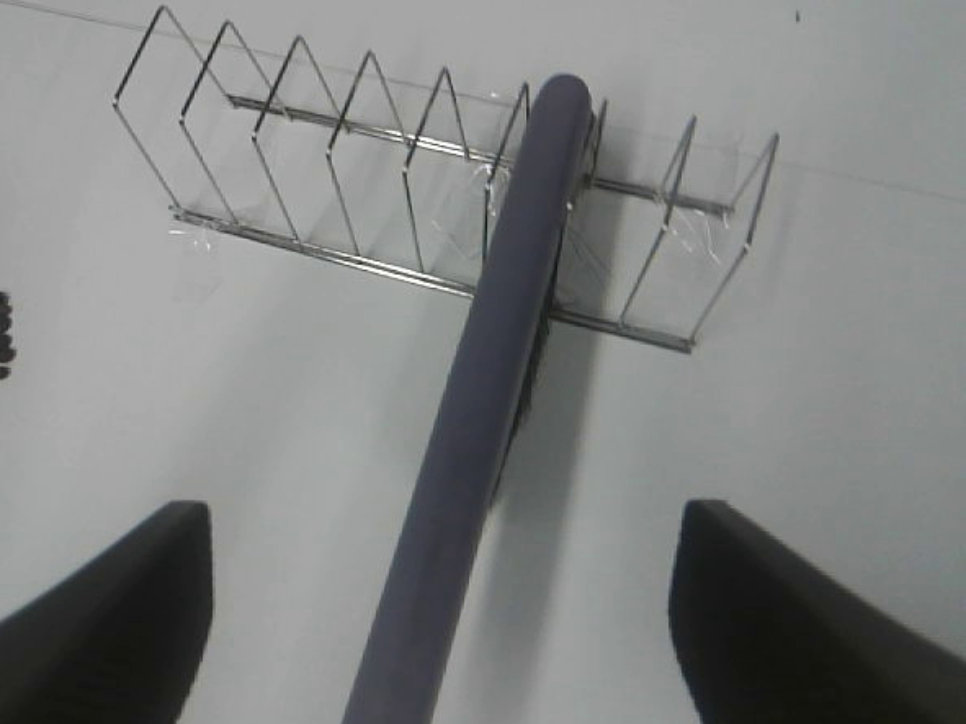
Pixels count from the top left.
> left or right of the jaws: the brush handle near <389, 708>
left
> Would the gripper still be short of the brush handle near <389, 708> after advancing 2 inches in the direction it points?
Yep.
